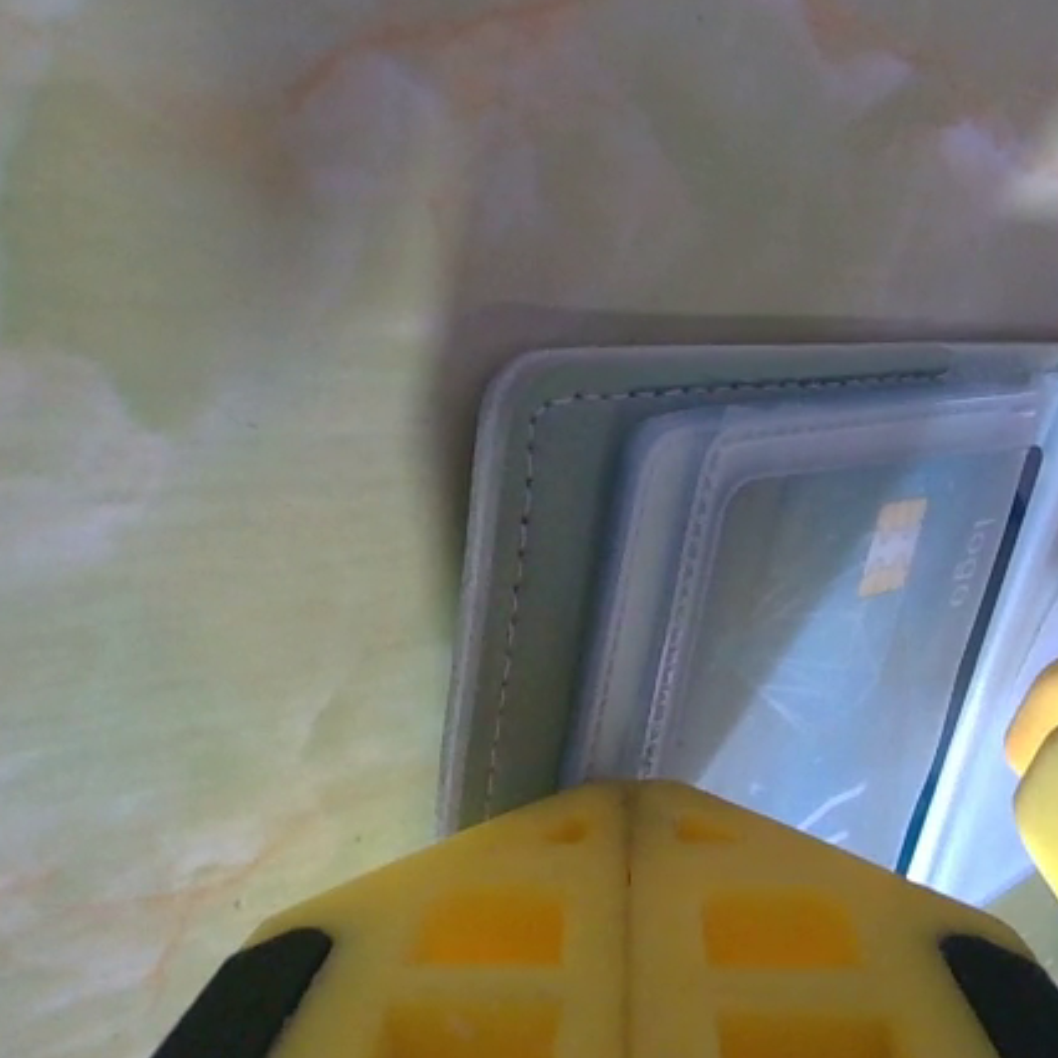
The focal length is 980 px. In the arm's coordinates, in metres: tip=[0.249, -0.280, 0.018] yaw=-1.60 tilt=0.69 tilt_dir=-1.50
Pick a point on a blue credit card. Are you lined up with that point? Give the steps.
Blue credit card: at (838, 639)
Where the gripper would land if lowered straight down: (629, 771)
Error right in the picture: about 0.027 m
Error up in the picture: about 0.006 m
Picture right, in the arm's axes = (cos(yaw), sin(yaw)) = (cos(-1.60), sin(-1.60)) = (-0.029, -1.000)
Picture up, in the arm's axes = (-sin(yaw), cos(yaw)) = (1.000, -0.029)
Move = error right * picture right + error up * picture up = 0.027 * (-0.029, -1.000) + 0.006 * (1.000, -0.029) = (0.005, -0.027) m
New position = tip + move = (0.249, -0.280) + (0.005, -0.027) = (0.254, -0.307) m
Distance to move = sqrt(0.005^2 + (-0.027)^2) = 0.027 m
Lined up (within 0.02 m)? 0.027 >= 0.02, so no
